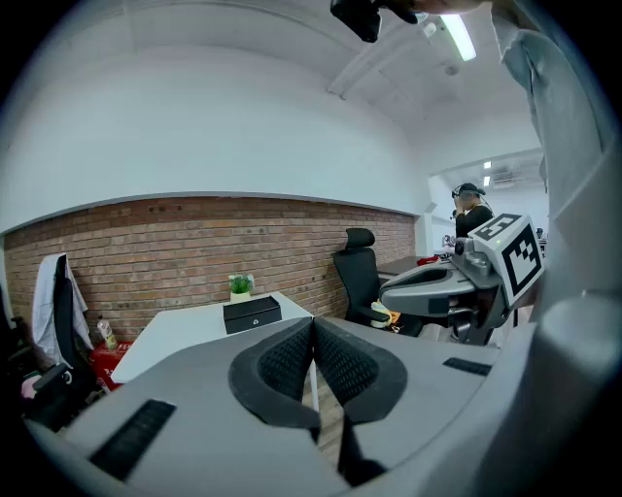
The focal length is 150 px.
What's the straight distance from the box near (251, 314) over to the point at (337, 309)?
Looks like 1038 mm.
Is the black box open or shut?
The black box is shut.
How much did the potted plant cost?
Can't tell from the photo.
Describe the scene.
A gripper faces a white table in a room with a low brick wall and white upper walls. A black box and a small potted plant sit on the table, with office chairs on either side. Another gripper with a black-and-white marker is on the right, and a person stands in the background.
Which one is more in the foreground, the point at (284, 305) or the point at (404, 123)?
Closer: the point at (284, 305)
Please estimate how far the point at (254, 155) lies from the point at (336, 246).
Roughly 1035 mm.
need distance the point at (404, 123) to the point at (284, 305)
They're about 4029 mm apart.
